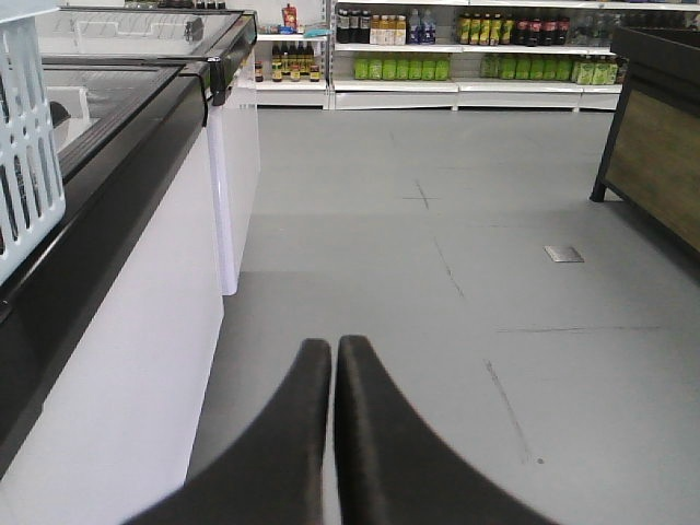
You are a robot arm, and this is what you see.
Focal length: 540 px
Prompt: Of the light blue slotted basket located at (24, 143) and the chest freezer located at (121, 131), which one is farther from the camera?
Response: chest freezer

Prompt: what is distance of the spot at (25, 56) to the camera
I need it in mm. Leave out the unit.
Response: 326

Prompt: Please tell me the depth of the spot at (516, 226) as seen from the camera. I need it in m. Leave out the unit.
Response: 2.279

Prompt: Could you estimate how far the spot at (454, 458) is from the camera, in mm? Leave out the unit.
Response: 76

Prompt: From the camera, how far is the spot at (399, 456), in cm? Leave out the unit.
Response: 7.5

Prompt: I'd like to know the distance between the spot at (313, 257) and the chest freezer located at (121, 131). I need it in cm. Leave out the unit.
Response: 145.3

